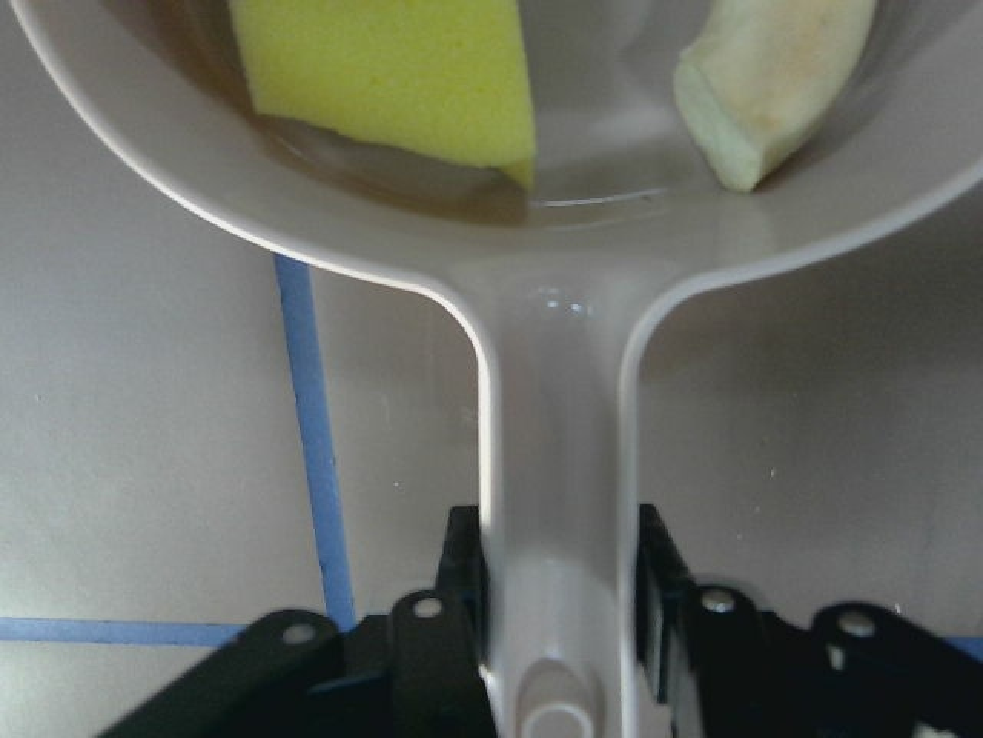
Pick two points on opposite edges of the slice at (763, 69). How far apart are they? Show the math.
Physical size: about 3.4 cm
Edges: (703, 30), (826, 110)
Size in pixels = sqrt((826 - 703)^2 + (110 - 30)^2) = 147 px
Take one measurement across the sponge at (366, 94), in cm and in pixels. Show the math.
Physical size: about 6.6 cm
Edges: (251, 94), (530, 94)
Size in pixels = 530 - 251 = 279 px
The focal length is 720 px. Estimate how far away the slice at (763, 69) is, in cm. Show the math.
Depth = focal length * physical size / size in pixels = 720 * 3.4 / 147 = 16.7 cm
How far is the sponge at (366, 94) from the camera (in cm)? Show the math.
Depth = focal length * physical size / size in pixels = 720 * 6.6 / 279 = 17.0 cm
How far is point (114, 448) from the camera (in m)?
0.231
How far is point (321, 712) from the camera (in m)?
0.100
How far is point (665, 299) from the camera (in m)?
0.135
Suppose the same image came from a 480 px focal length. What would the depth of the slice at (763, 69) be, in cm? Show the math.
Depth = focal length * physical size / size in pixels = 480 * 3.4 / 147 = 11.1 cm
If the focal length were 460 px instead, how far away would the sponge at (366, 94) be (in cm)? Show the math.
Depth = focal length * physical size / size in pixels = 460 * 6.6 / 279 = 10.9 cm
